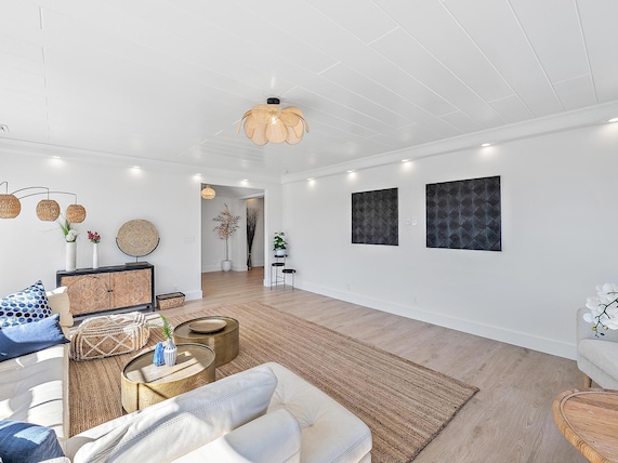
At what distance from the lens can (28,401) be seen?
1.64 metres

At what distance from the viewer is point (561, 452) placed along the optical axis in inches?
76.0

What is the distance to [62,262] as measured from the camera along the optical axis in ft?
14.6

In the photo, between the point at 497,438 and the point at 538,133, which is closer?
the point at 497,438

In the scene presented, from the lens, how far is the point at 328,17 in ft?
5.63

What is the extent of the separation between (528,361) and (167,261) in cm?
571

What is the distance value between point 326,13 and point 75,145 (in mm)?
4467

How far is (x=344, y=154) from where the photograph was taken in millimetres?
4954

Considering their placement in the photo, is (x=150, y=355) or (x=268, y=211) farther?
(x=268, y=211)

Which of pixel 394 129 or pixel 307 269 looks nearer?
pixel 394 129

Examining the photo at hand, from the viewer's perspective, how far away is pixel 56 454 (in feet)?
3.16

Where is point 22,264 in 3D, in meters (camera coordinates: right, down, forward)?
(-4.29, 0.49, 4.15)

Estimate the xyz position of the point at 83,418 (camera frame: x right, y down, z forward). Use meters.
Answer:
(-1.72, 1.43, 2.14)

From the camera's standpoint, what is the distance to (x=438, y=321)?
4.40 m

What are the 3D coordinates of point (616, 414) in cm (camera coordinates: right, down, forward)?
(140, 84, 135)

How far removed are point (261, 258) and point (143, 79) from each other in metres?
8.65

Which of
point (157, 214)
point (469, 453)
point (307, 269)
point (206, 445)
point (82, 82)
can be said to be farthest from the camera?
point (307, 269)

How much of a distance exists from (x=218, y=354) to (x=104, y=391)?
39.3 inches

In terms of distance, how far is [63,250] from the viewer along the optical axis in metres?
4.47

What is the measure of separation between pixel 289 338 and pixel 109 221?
12.3ft

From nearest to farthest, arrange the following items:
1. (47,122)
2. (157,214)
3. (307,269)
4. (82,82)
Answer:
(82,82), (47,122), (157,214), (307,269)

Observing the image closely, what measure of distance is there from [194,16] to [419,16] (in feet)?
4.37

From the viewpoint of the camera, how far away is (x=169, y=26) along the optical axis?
174cm
